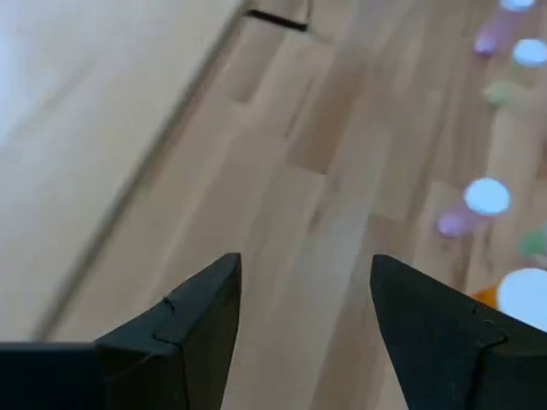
**Using clock directions with 12 straight ahead, is the white cap at <536, 297> nearer 3 o'clock or 9 o'clock for someone behind the camera facing the same way?**
3 o'clock.

**Treating the image as a 2D array with row 0 at the bottom, is the white cap at <536, 297> in a lower-numbered row than the yellowish bottle at <516, 79>?**
Yes.

**If you ran a tape measure from the lens to each object, which of the yellowish bottle at <516, 79> or the white cap at <536, 297> would give the larger reading?**
The yellowish bottle.

**To approach the white cap at <536, 297>, should a gripper at the image's centre head right or left in the picture?**
Right.

**If objects in the photo were listed from top to bottom, which of the yellowish bottle at <516, 79> or the white cap at <536, 297> would come earlier?**
The yellowish bottle.

**Would the yellowish bottle at <516, 79> have to move leftward in the picture to reach its centre?**
Yes.

